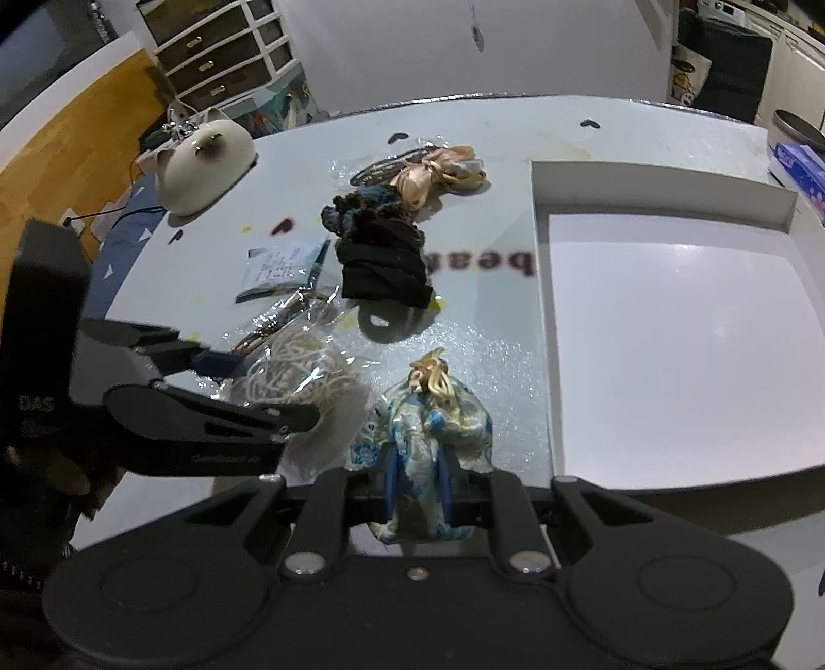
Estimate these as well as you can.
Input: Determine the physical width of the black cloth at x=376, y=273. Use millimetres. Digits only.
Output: 40
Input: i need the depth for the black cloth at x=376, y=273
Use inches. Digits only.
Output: 11.1
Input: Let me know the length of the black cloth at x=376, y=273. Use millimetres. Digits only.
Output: 66
